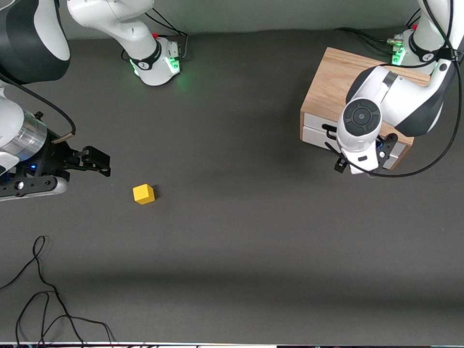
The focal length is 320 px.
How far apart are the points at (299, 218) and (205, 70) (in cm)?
71.4
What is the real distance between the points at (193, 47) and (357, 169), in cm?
97.3
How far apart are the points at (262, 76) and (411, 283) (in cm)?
90.9
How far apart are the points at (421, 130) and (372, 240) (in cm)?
50.1
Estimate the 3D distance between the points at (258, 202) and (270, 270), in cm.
22.9
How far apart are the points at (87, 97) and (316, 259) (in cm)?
108.9
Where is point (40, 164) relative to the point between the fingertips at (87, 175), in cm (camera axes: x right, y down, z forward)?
1.0, -1.9, -14.7
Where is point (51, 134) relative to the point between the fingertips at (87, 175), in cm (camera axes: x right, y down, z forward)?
2.3, -7.1, -14.0
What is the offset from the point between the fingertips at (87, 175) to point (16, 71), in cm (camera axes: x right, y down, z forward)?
5.2, -14.3, -24.8
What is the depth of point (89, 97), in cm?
126.3
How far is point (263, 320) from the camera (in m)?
0.952
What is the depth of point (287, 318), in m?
0.953
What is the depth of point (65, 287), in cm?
100.1
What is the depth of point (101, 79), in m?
1.290
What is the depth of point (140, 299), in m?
0.983
